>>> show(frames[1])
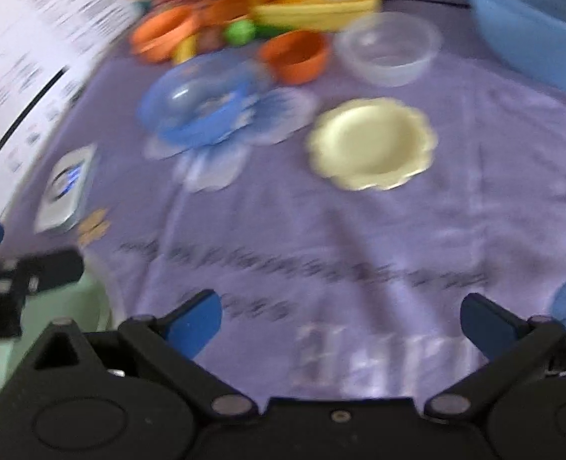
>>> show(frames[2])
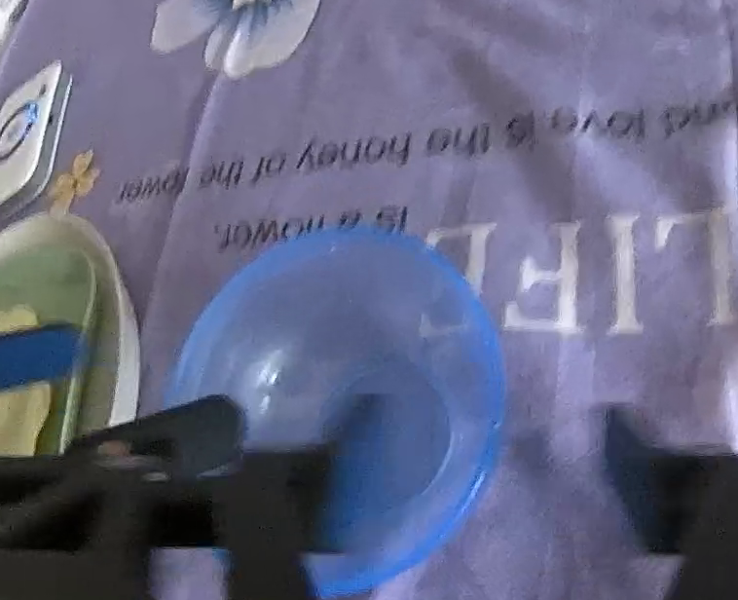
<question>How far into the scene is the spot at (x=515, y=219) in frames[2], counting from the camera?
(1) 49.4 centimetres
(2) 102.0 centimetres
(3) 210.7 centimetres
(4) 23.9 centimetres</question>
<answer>(4) 23.9 centimetres</answer>
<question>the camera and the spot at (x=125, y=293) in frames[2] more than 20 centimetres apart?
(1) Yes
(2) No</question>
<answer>(1) Yes</answer>
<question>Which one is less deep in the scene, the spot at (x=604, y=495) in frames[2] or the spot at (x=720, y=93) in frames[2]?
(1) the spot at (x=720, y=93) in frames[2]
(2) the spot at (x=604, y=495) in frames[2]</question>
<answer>(2) the spot at (x=604, y=495) in frames[2]</answer>
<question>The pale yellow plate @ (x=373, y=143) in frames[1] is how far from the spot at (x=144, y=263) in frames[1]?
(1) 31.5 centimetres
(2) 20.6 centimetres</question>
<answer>(2) 20.6 centimetres</answer>
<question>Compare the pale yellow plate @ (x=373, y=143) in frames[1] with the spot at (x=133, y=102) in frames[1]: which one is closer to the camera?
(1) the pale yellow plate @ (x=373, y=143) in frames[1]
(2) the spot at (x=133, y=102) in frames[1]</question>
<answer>(1) the pale yellow plate @ (x=373, y=143) in frames[1]</answer>
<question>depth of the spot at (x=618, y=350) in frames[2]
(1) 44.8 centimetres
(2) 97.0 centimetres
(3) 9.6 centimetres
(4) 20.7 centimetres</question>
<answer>(4) 20.7 centimetres</answer>
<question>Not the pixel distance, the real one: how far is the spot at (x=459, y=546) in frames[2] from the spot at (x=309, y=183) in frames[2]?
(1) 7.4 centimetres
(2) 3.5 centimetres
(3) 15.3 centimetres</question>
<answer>(3) 15.3 centimetres</answer>
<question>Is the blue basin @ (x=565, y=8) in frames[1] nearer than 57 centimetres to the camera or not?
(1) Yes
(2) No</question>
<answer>(1) Yes</answer>
